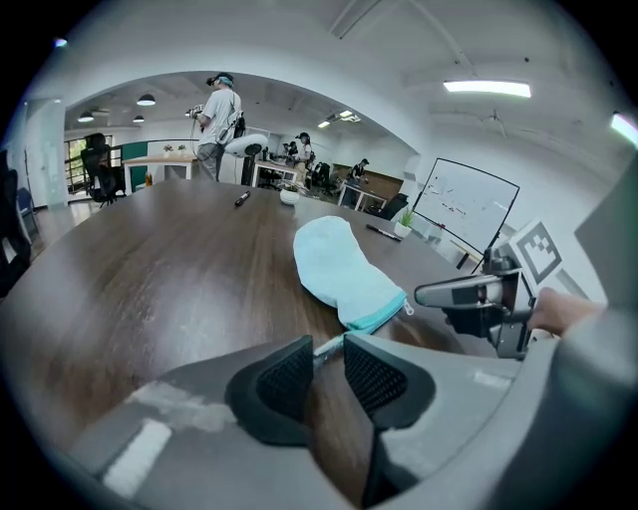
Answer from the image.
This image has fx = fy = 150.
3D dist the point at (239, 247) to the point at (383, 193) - 4.23 meters.
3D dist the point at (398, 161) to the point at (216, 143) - 3.80 meters.
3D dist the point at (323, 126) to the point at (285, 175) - 2.86 meters.
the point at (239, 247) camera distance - 0.21 meters.
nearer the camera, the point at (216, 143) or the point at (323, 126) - The point at (216, 143).
